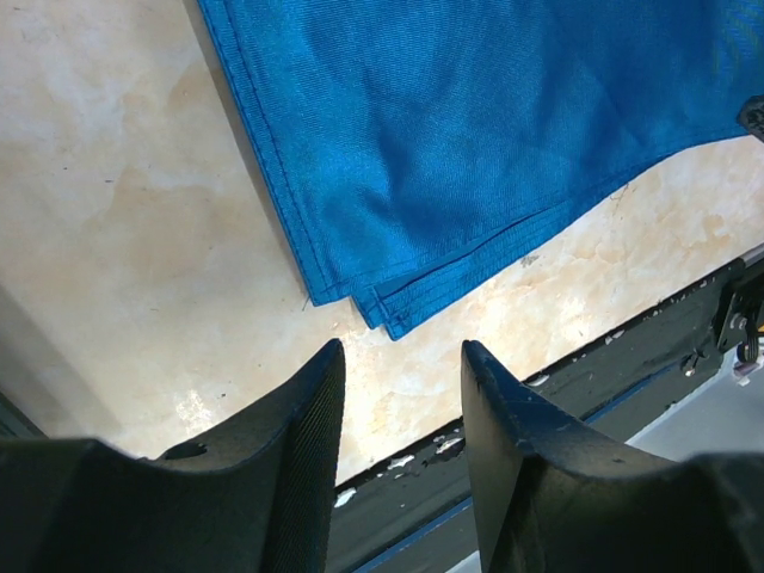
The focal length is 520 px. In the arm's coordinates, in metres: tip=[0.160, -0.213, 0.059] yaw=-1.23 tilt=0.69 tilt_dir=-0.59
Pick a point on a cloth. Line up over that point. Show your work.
Cloth: pixel (453, 118)
Where the gripper would land: (334, 292)
Offset right in the picture ≈ 0.051 m
Offset up in the picture ≈ 0.055 m
Picture right, in the arm's axes = (cos(yaw), sin(yaw)) = (cos(-1.23), sin(-1.23)) = (0.334, -0.942)
Picture up, in the arm's axes = (-sin(yaw), cos(yaw)) = (0.942, 0.334)
Move = offset right × picture right + offset up × picture up = 0.051 × (0.334, -0.942) + 0.055 × (0.942, 0.334) = (0.069, -0.030) m
New position = tip + move = (0.160, -0.213) + (0.069, -0.030) = (0.229, -0.243) m
Length of the move = √(0.069² + (-0.030)²) = 0.075 m
Lined up already (within 0.02 m)? 0.075 ≥ 0.02, so no
